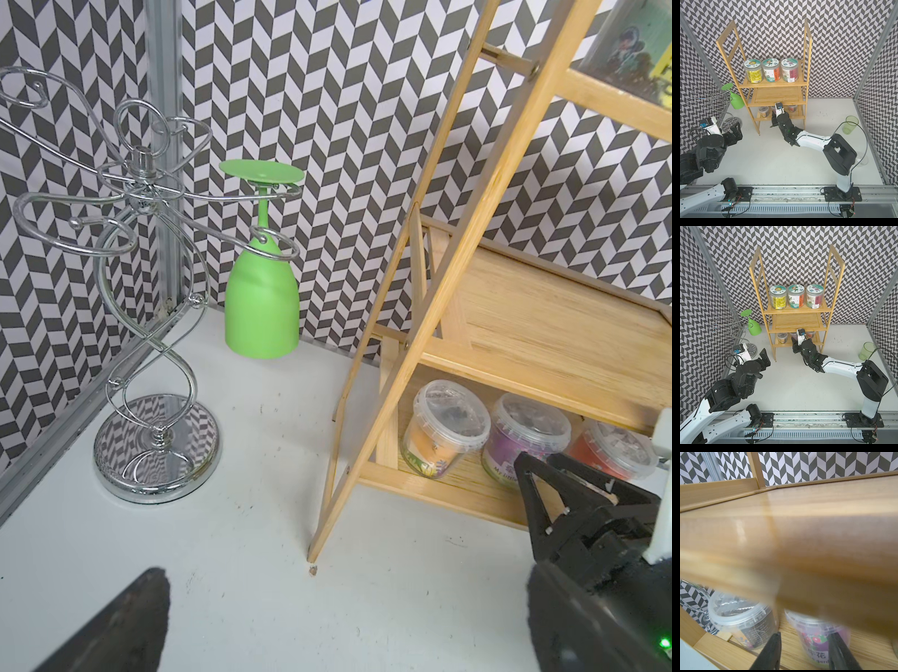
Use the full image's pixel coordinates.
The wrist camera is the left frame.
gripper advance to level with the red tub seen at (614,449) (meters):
0.219
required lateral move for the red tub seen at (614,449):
right
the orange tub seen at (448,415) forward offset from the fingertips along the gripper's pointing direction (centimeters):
21.6
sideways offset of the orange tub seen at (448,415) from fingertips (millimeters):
right: 107
